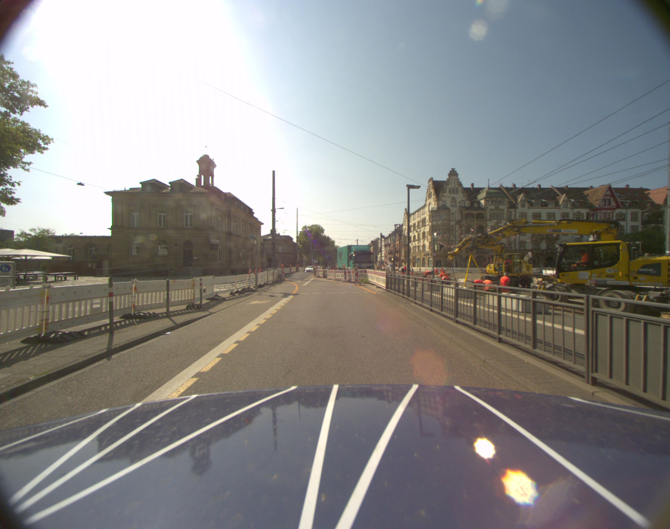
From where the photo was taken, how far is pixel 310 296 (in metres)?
12.5

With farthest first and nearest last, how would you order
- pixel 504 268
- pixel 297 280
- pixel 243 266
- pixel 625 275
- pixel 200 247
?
pixel 243 266 > pixel 200 247 > pixel 297 280 > pixel 504 268 > pixel 625 275

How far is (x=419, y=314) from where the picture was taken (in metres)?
7.18

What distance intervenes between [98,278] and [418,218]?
230 ft

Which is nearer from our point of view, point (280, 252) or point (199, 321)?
point (199, 321)

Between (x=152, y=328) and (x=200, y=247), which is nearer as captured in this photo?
(x=152, y=328)

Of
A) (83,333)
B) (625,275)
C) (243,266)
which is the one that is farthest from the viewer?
(243,266)

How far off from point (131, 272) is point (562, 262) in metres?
38.5

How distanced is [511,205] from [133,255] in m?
75.9

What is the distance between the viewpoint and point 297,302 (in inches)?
419

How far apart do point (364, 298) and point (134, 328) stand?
829 cm

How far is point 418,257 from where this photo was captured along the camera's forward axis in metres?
71.9

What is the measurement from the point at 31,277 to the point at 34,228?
54.0 meters

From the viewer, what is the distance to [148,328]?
6313 millimetres

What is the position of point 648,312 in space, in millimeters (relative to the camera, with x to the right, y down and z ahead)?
(11542, 1691, 8684)

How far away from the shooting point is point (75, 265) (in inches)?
1175

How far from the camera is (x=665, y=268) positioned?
8.78 meters

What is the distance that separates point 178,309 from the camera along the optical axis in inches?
329

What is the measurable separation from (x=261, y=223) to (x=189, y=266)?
20698 millimetres

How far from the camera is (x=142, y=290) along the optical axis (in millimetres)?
7158

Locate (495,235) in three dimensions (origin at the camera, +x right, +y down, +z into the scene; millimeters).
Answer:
(9463, -1878, 13958)

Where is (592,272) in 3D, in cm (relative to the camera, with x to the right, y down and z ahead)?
(1108, 23, 1018)
